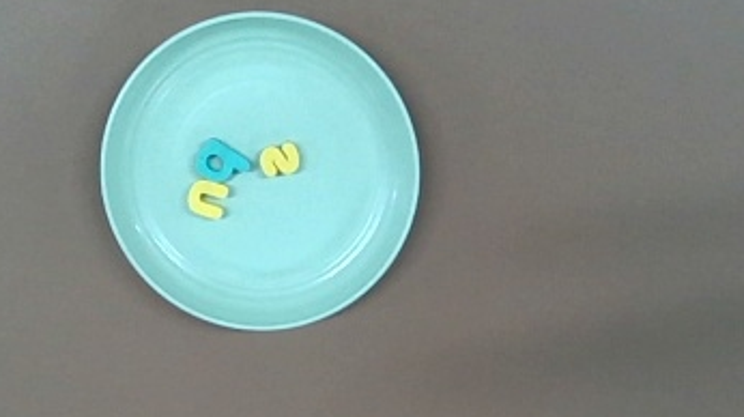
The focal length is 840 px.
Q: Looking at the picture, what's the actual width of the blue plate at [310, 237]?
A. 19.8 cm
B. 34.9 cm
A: A.
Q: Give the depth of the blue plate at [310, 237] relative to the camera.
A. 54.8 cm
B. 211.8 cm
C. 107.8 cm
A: A.
